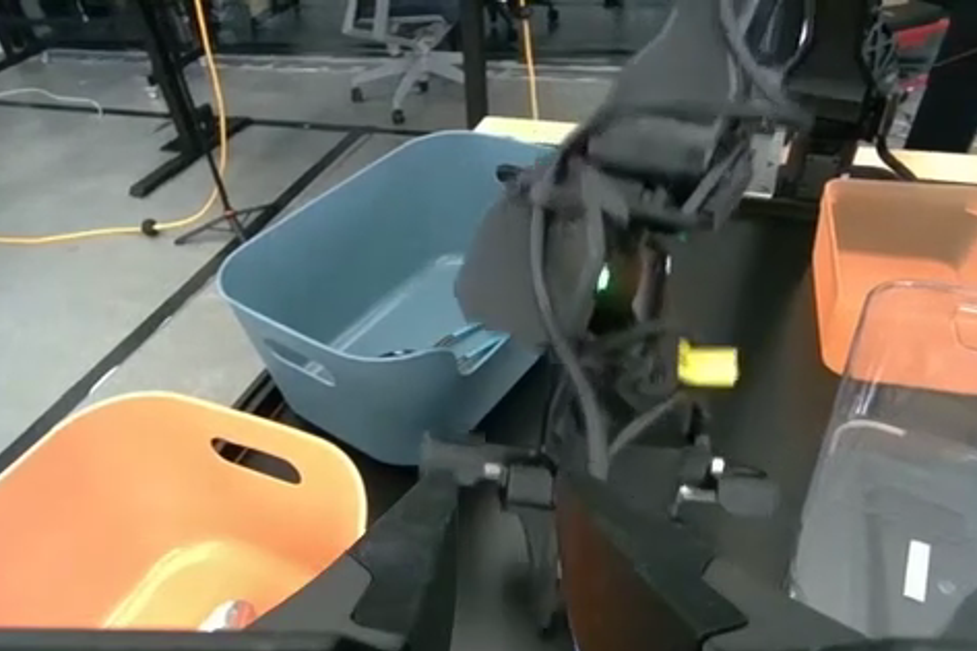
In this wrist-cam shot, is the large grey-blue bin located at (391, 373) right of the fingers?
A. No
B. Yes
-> A
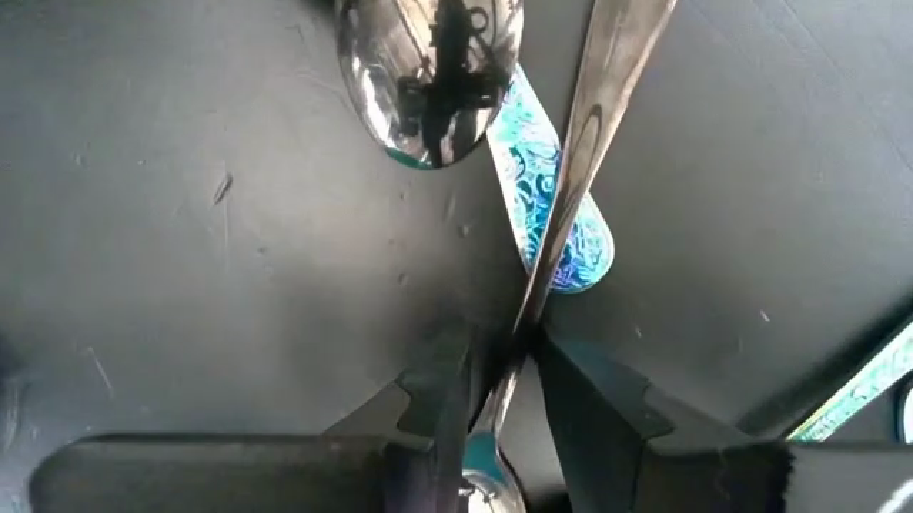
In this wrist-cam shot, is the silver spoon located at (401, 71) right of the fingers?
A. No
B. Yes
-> A
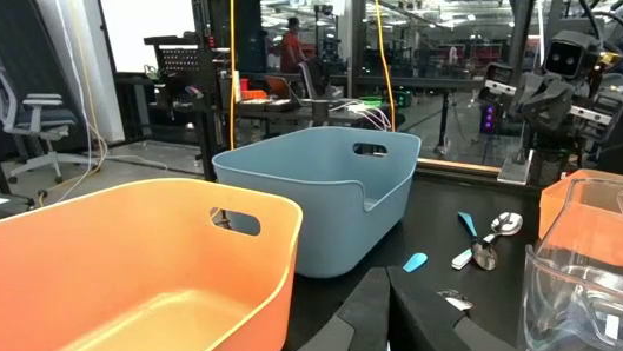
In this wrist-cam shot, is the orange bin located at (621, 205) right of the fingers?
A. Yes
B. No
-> A
